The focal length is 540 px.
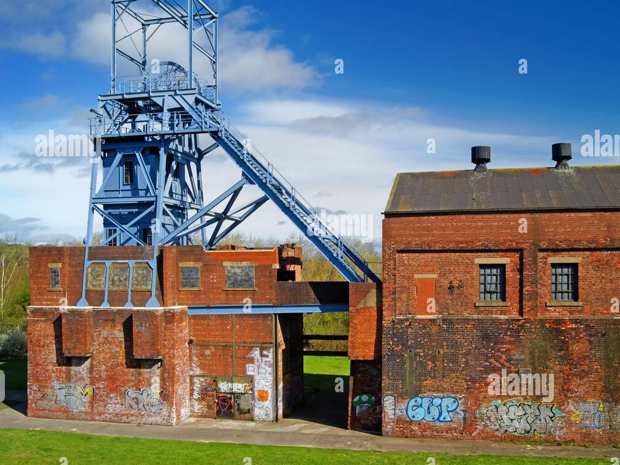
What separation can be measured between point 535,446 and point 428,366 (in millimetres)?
4255

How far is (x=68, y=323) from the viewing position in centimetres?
2174

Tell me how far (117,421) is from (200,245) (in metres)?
7.58

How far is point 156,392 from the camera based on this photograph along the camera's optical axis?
21.1 m

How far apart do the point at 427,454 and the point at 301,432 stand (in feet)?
16.9

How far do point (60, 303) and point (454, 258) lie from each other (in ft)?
52.0

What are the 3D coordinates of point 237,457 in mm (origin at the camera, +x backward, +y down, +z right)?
(-16832, 7009, -2257)

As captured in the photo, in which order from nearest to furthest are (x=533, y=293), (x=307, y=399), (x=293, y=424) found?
(x=533, y=293)
(x=293, y=424)
(x=307, y=399)

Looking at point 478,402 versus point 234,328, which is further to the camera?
point 234,328

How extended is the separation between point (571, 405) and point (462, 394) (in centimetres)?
355

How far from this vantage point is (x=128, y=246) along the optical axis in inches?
868

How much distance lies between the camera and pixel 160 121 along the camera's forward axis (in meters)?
24.0

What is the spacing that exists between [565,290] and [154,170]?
1715 centimetres

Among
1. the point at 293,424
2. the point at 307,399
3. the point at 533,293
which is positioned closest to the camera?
the point at 533,293

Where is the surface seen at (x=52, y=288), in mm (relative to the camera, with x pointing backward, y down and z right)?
(-22793, 2324, -10509)

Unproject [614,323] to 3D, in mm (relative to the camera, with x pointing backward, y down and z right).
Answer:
(-17179, 2982, 9948)

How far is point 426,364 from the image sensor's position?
18309 millimetres

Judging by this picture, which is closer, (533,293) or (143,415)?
(533,293)

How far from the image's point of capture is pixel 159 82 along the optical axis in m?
24.1

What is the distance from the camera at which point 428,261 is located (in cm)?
1856

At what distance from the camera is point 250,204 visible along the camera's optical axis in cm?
2326

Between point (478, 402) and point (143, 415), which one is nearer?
point (478, 402)

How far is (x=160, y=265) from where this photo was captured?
21.9m
